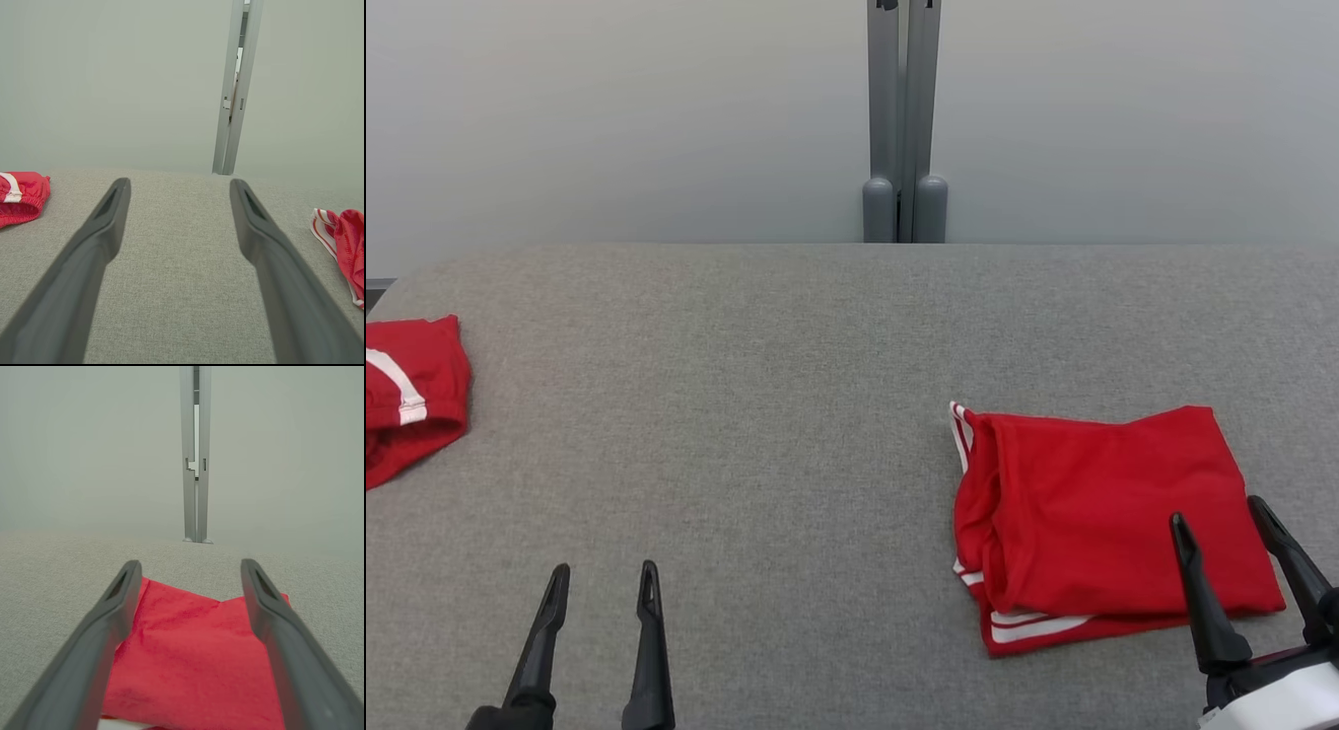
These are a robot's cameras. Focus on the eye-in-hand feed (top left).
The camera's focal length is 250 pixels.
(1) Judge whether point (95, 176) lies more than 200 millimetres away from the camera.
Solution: Yes
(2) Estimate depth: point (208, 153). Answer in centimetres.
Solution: 86 centimetres
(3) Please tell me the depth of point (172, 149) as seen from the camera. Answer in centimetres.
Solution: 86 centimetres
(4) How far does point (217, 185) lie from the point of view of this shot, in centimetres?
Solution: 50 centimetres
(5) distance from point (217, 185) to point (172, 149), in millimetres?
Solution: 390 millimetres
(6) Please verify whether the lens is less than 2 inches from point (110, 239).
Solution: No
